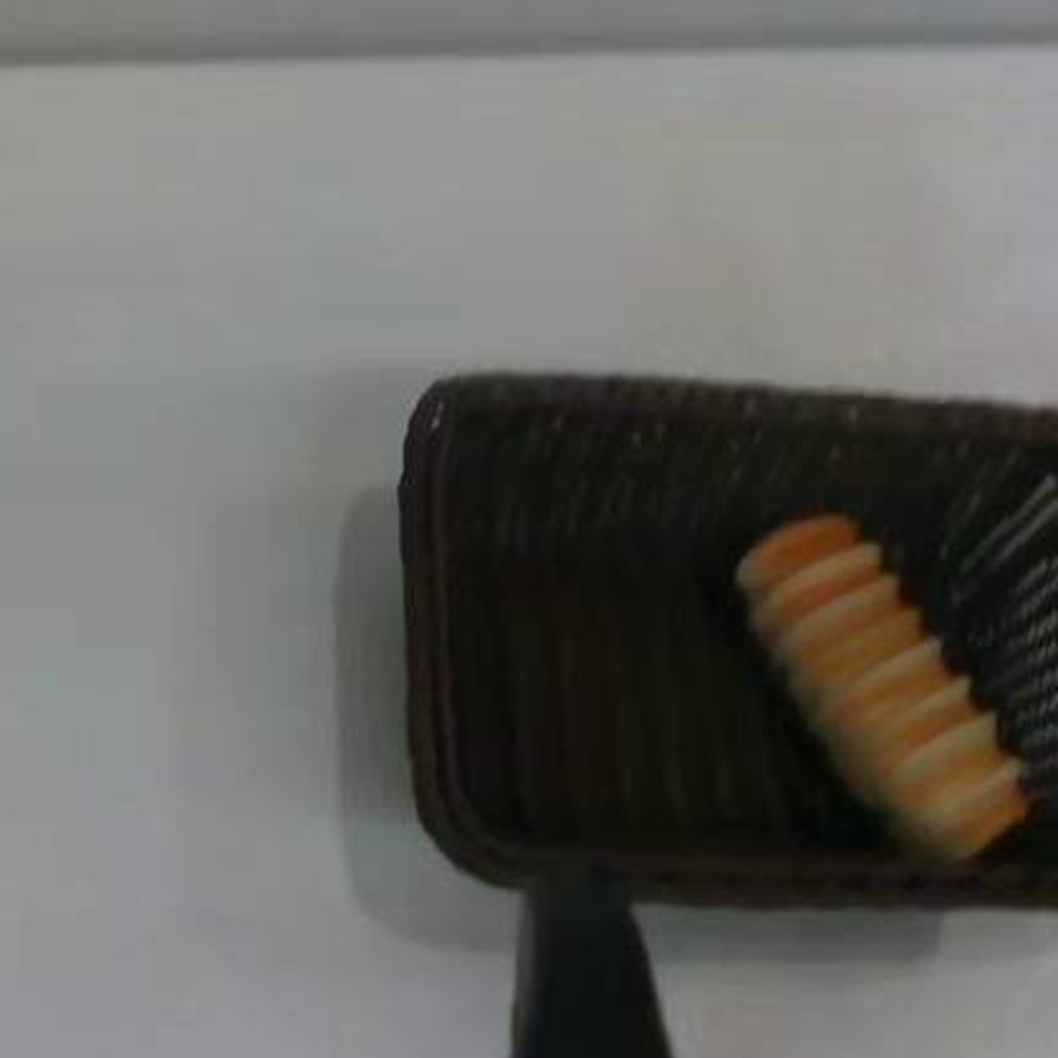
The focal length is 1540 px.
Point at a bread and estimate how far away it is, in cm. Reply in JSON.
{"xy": [879, 685], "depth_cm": 60.1}
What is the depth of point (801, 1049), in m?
0.599
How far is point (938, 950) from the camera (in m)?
0.624
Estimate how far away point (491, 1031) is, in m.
0.099
